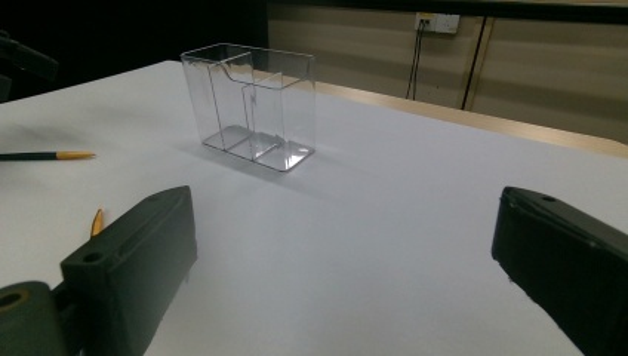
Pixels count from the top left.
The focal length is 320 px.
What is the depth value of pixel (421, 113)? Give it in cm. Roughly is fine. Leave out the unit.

49

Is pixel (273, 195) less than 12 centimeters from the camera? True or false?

False.

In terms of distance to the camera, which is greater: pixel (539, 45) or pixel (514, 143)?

pixel (539, 45)

